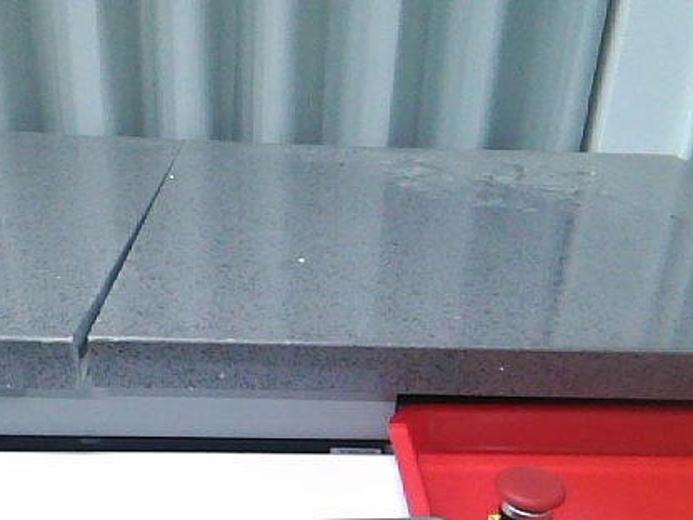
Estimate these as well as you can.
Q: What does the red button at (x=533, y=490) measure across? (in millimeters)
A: 36
